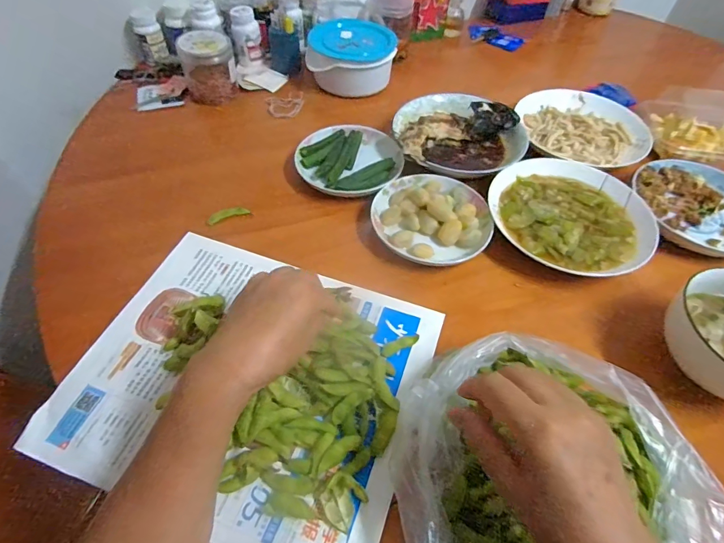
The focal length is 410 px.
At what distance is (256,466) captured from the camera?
13.72 inches

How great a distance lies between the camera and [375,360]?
41.0 centimetres

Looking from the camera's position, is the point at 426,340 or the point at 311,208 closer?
the point at 426,340

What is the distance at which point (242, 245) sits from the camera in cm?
51.3

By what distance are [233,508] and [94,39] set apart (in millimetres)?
862

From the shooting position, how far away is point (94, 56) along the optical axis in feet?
2.56

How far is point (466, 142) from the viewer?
0.62m

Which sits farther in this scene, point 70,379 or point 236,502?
point 70,379

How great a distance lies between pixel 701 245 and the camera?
1.751 ft

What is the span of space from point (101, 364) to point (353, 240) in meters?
0.31

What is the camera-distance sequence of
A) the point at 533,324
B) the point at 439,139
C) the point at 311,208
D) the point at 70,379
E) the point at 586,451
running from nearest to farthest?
the point at 586,451
the point at 70,379
the point at 533,324
the point at 311,208
the point at 439,139

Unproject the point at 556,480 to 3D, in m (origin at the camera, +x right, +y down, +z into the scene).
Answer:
(0.110, 0.118, 0.230)

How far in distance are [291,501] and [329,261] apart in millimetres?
265

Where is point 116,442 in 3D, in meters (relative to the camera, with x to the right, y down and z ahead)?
(-0.224, 0.156, 0.372)

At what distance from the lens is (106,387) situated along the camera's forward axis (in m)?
0.40

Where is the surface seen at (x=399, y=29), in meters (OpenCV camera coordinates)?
(0.076, -0.494, 0.831)

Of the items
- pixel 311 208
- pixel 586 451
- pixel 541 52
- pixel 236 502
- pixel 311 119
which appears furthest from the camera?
pixel 541 52

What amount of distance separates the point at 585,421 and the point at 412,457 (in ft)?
0.47

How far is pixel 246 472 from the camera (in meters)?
0.34

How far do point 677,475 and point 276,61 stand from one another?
82.2 centimetres

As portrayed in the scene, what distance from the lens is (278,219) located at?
0.55 metres

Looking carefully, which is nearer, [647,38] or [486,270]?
[486,270]

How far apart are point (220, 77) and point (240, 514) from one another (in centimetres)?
66.6
